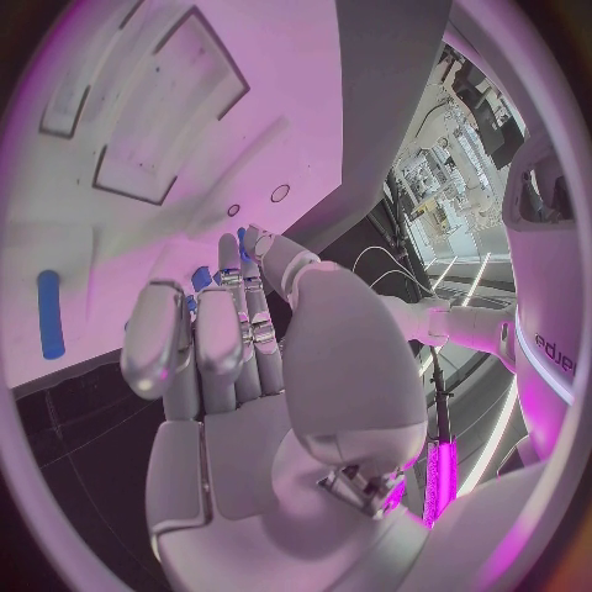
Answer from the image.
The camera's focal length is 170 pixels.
Measured from the camera, the point at (381, 221) is 25.3 inches away.
The camera sees the point at (369, 139) at a depth of 6.5 inches.
A string stretched from the point at (406, 167) to the point at (291, 216) would measure 143.3 inches.
Of the point at (406, 167) and the point at (291, 216), the shallower in depth is the point at (291, 216).
The point at (195, 215) sits 4.6 inches from the camera.
The depth of the point at (384, 285) is 23.5 inches.
As far as I can tell, the point at (373, 143) is 7.0 inches from the camera.
